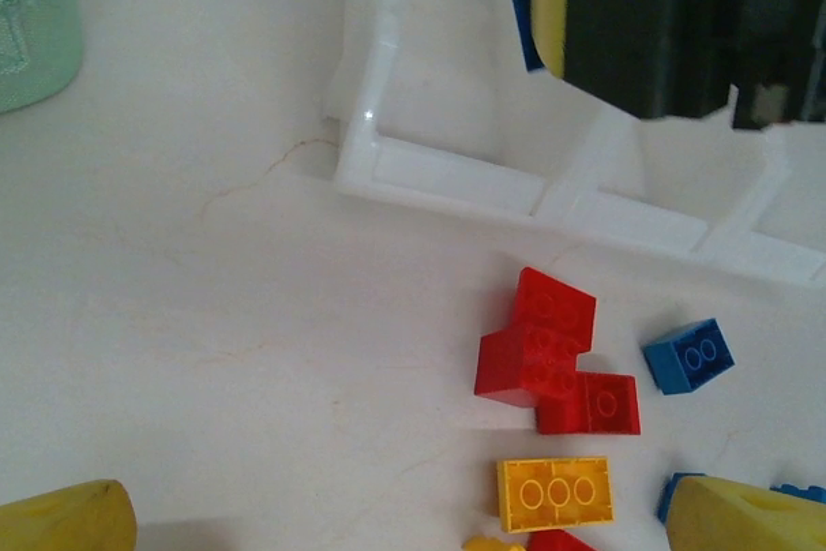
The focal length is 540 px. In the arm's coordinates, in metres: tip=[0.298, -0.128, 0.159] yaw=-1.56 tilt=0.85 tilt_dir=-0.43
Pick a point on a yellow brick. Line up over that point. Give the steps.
Yellow brick: pixel (554, 491)
Going straight down, the gripper lands at: (245, 487)
Gap right in the image ≈ 0.141 m
Gap up in the image ≈ -0.004 m
Image right, in the arm's axes = (cos(yaw), sin(yaw)) = (cos(-1.56), sin(-1.56)) = (0.011, -1.000)
Image up, in the arm's axes = (-sin(yaw), cos(yaw)) = (1.000, 0.011)
Move = gap right * image right + gap up * image up = 0.141 * (0.011, -1.000) + (-0.004) * (1.000, 0.011) = (-0.002, -0.141) m
Goal = tip + move = (0.298, -0.128) + (-0.002, -0.141) = (0.296, -0.269) m
Length of the move = sqrt((-0.002)^2 + (-0.141)^2) = 0.141 m
Lined up before moving (within 0.02 m)? 0.141 >= 0.02, so no
